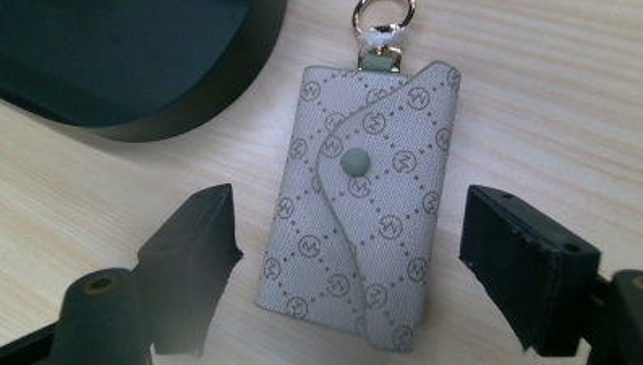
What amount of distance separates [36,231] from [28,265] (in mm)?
18

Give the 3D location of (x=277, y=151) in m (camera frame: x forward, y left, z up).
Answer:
(0.164, 0.020, 0.014)

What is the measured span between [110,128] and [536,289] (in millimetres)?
161

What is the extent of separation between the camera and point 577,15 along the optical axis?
0.148 m

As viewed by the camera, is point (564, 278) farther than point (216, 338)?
No

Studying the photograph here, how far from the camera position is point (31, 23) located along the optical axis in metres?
0.196

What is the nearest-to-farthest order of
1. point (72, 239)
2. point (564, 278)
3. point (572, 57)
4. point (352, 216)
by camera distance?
point (564, 278)
point (352, 216)
point (572, 57)
point (72, 239)

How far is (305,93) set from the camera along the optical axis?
0.144m

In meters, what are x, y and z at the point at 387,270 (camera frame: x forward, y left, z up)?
(0.123, -0.023, -0.031)

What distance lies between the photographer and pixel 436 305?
5.68 inches

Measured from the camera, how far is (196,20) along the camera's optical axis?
0.577 feet

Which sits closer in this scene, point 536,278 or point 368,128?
point 536,278

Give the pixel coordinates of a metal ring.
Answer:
(383, 8)

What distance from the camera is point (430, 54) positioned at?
0.515ft

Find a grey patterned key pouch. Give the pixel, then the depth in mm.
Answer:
[363, 201], 127 mm

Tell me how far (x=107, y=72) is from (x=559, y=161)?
0.716 feet

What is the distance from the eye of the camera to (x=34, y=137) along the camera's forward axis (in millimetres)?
188

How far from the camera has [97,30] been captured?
0.187m

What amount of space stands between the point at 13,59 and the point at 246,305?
192 millimetres

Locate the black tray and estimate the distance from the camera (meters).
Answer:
(120, 55), 0.182 meters
